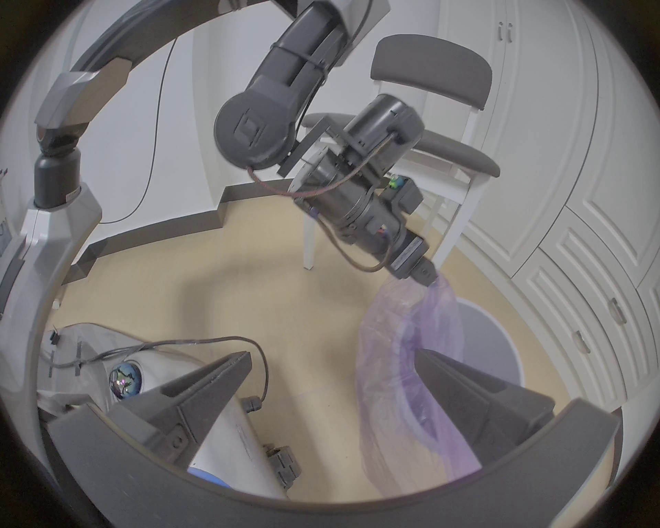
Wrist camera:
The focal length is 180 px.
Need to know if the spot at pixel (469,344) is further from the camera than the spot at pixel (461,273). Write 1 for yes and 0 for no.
0

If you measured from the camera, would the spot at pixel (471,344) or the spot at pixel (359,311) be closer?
spot at pixel (471,344)

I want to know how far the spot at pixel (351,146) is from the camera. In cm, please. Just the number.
13.4

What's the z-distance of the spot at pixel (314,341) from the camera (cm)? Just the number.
42.2

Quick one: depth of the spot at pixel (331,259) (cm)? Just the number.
64.4

